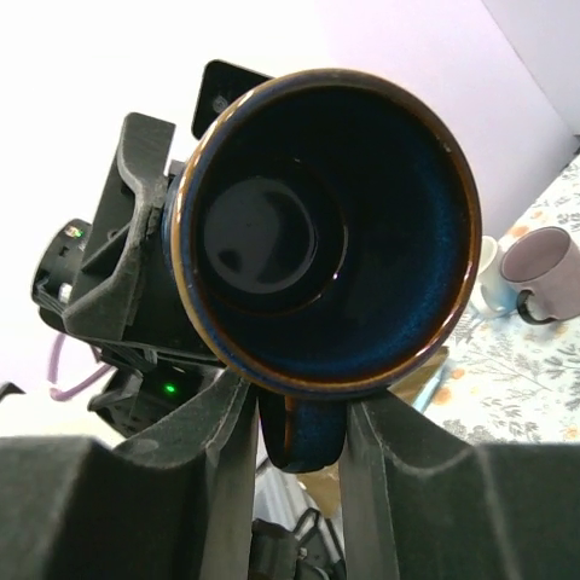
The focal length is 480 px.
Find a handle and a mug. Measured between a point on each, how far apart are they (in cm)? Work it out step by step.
Handle: at (526, 295), depth ~ 56.3 cm
Mug: at (544, 266), depth ~ 56.8 cm
Offset in the image plane ~ 4.3 cm
Depth offset = 56.8 - 56.3 = 0.5 cm
Distance = sqrt(offset in the image plane**2 + depth offset**2) = sqrt(4.3**2 + 0.5**2) = 4.3 cm
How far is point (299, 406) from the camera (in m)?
0.108
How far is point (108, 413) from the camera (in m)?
0.324
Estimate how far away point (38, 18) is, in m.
0.606
